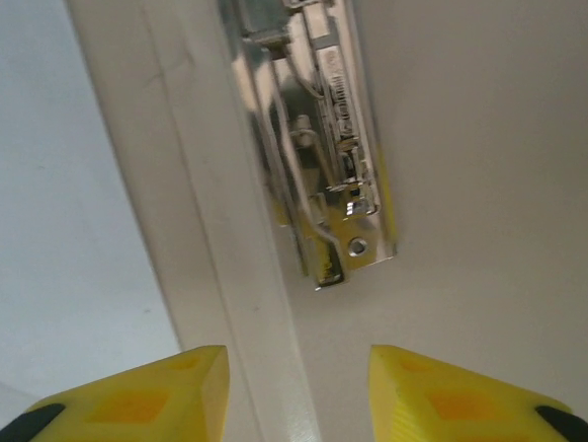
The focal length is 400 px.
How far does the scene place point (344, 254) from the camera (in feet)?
0.395

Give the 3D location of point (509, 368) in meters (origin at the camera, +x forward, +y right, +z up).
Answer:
(0.133, 0.072, -0.049)

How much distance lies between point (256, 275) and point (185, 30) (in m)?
0.073

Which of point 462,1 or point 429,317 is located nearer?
point 462,1

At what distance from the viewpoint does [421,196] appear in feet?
0.389

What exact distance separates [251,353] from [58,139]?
0.288ft

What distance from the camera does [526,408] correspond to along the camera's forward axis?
2.45 inches

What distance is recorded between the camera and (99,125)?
0.113 m

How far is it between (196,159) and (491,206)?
89 millimetres

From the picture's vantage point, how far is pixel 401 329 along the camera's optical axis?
0.422 ft

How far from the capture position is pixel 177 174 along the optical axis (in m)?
0.116

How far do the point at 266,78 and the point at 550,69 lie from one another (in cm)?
8.0

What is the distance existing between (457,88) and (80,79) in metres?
0.107

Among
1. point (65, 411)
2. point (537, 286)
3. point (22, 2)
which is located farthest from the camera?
point (537, 286)

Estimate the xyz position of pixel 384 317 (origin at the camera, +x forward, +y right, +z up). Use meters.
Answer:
(0.128, 0.029, -0.031)

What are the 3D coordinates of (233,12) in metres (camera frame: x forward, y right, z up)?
(0.105, -0.016, 0.056)

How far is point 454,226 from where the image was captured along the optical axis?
0.397ft

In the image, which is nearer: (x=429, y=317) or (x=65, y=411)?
(x=65, y=411)

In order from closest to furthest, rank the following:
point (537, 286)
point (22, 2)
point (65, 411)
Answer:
1. point (65, 411)
2. point (22, 2)
3. point (537, 286)

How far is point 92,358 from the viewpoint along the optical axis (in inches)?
5.13

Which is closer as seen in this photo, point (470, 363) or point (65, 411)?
point (65, 411)

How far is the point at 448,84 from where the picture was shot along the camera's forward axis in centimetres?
11.2
